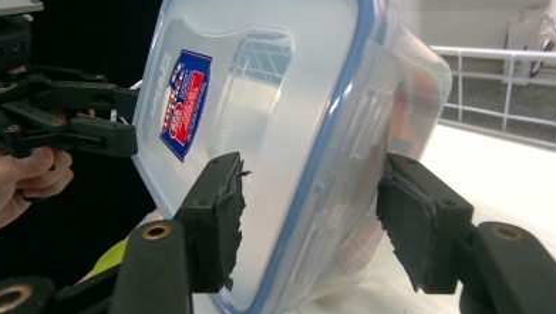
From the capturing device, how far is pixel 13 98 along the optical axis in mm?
215

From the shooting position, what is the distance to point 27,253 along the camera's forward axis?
1076 mm

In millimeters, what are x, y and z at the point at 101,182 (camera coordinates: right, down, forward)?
(-664, 97, 1173)

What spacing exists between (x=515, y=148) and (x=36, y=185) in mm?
503

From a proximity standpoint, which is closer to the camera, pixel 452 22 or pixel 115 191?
pixel 115 191

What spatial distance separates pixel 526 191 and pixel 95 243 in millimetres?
1374

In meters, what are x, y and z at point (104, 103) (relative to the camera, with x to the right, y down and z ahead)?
(-0.145, -0.045, 0.261)

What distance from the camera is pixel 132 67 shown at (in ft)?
3.711

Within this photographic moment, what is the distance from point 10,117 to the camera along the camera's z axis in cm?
20.4

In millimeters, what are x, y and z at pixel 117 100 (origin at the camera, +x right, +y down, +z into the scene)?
(-134, -48, 261)

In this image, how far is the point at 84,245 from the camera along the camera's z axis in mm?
1200

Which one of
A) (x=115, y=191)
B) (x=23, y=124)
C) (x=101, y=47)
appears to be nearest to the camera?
(x=23, y=124)

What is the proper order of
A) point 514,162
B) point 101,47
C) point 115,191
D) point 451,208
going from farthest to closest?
point 115,191
point 101,47
point 514,162
point 451,208

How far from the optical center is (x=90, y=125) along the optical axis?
207mm

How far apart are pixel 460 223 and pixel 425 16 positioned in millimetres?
1704

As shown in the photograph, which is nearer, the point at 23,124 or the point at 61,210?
the point at 23,124

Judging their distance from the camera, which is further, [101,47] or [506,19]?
[506,19]

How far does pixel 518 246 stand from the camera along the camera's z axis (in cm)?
5.9

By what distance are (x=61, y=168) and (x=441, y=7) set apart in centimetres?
163.0

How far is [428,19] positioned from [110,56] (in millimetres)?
1402

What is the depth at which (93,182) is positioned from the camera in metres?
1.154

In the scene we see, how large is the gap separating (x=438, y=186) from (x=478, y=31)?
5.392 ft

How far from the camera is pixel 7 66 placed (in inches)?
8.55
